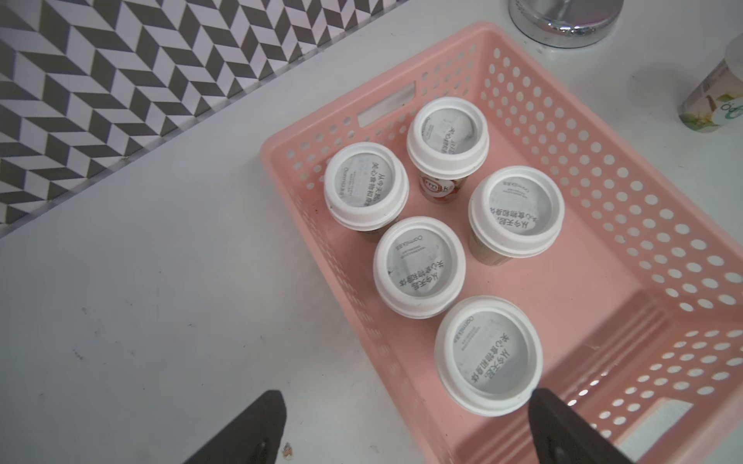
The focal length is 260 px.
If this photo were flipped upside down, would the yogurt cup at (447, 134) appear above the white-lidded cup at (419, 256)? no
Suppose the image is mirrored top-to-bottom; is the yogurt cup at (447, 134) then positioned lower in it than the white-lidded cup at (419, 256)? yes
